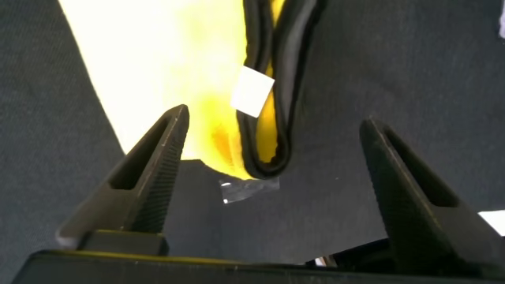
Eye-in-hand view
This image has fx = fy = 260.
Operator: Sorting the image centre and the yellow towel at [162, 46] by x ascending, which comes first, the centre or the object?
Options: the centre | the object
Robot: the object
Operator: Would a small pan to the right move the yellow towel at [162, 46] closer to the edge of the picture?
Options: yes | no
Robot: yes
